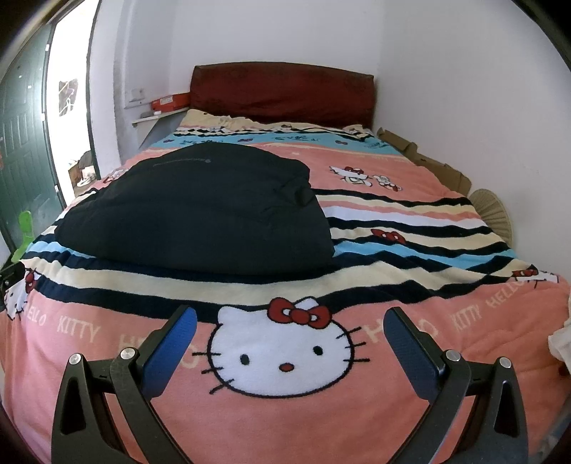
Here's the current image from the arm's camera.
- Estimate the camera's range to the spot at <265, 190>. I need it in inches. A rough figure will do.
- It's about 14 inches away.
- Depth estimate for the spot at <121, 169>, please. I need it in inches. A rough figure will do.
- About 29 inches from the camera.
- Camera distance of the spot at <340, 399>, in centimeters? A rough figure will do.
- The camera is 17 centimeters from the spot at <340, 399>.
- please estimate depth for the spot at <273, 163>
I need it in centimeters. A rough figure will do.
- Close to 44 centimeters.
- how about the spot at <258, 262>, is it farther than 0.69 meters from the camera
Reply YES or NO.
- NO.
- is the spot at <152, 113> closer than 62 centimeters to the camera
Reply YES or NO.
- NO.
